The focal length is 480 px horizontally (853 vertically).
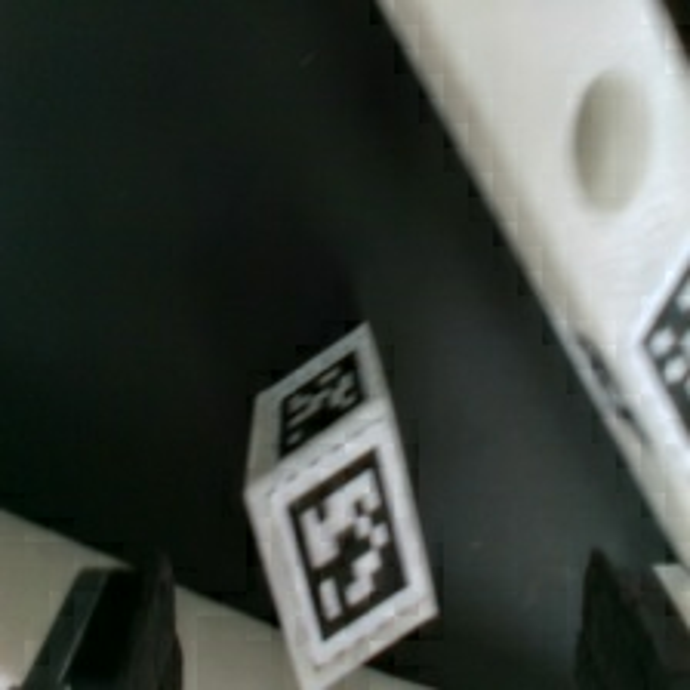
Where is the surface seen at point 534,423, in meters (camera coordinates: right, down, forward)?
(0.052, 0.013, 0.137)

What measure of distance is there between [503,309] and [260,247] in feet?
0.213

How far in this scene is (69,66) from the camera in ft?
0.369

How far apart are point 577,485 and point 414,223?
0.066m

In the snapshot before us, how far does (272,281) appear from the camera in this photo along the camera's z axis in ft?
0.406

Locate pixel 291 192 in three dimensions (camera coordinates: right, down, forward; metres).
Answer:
(-0.015, -0.021, 0.121)

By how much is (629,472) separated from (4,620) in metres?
0.166

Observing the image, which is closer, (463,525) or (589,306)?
(589,306)

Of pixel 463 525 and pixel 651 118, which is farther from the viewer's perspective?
pixel 463 525

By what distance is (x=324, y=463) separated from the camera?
0.316ft

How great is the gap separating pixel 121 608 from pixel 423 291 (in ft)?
0.269

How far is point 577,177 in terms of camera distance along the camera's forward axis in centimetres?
9.4

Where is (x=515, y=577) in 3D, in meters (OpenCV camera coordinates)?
(0.049, 0.040, 0.144)

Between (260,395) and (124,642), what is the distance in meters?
0.061

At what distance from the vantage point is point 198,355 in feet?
0.411

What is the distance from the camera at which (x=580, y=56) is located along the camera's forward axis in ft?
0.298

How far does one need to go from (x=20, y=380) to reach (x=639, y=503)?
0.170m

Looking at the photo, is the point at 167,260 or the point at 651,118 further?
the point at 167,260

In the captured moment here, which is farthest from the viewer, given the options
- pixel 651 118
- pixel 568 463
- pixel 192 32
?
pixel 568 463

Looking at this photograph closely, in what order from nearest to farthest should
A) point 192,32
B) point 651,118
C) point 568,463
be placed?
1. point 651,118
2. point 192,32
3. point 568,463

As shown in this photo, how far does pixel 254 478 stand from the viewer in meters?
0.098

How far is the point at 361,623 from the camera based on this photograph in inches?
3.98

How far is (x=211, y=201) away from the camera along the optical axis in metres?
0.120
